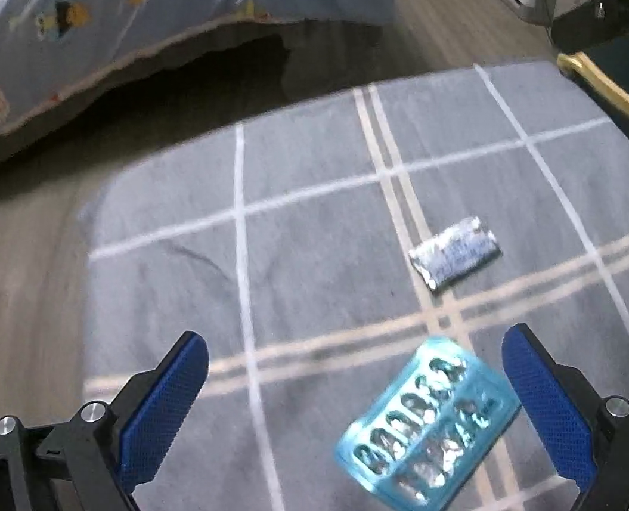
The photo places pixel x=612, y=359 at a depth of 169 millimeters.
The photo places pixel x=443, y=366 at a depth of 195 millimeters.
The photo places pixel x=349, y=61 at a depth of 668 millimeters.
The photo places pixel x=235, y=84 at a depth of 769 millimeters.
The photo places pixel x=459, y=374 at a depth of 189 millimeters.
The photo places pixel x=376, y=161 at a depth of 282 millimeters.
In this image, the depth of pixel x=82, y=226 is roughly 339 millimeters.
